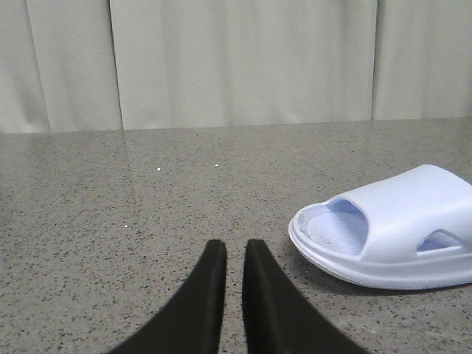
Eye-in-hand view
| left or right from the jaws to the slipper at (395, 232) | right |
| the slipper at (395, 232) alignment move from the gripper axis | right 104 mm, down 52 mm |
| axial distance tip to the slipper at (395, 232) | 105 mm |
